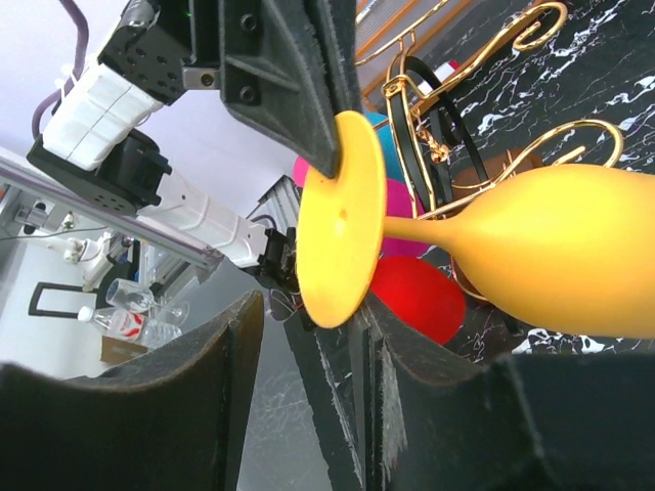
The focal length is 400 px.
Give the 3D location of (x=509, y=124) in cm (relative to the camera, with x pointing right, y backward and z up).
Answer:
(27.1, -60.0, 18.8)

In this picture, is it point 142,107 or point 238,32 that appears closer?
point 238,32

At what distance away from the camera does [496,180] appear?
1.778ft

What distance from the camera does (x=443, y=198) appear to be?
1.118 ft

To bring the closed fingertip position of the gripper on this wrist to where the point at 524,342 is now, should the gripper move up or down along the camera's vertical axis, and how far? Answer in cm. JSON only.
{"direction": "down", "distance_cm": 9.0}

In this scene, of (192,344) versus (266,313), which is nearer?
(192,344)

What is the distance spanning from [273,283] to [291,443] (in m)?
0.252

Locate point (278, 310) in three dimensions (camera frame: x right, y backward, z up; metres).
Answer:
(-0.094, -0.769, -0.117)

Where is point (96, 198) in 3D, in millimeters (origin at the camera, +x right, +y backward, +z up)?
(-272, -469, 59)

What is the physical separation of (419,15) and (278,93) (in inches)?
25.33

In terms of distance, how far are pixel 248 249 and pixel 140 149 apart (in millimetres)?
207

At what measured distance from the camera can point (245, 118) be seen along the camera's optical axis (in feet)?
0.599

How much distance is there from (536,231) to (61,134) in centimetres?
42.1

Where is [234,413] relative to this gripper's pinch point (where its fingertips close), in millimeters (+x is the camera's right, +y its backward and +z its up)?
(-16, 46, -26)

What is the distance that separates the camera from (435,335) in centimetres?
39.4

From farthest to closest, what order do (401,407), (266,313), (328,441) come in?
(266,313)
(328,441)
(401,407)

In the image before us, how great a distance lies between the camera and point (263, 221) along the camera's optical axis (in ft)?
3.108

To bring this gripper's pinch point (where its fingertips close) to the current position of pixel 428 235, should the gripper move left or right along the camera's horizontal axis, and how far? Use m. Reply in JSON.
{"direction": "right", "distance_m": 0.047}

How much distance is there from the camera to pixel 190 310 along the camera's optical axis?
3.300ft

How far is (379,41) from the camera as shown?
0.667 meters

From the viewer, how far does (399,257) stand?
0.400 metres

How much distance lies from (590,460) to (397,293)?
1.122 ft

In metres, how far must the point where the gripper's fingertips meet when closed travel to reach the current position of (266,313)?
0.663

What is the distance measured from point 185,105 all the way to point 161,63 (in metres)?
0.550

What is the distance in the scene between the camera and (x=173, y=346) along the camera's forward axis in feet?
0.291

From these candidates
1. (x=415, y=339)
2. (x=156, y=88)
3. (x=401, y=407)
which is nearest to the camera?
(x=401, y=407)
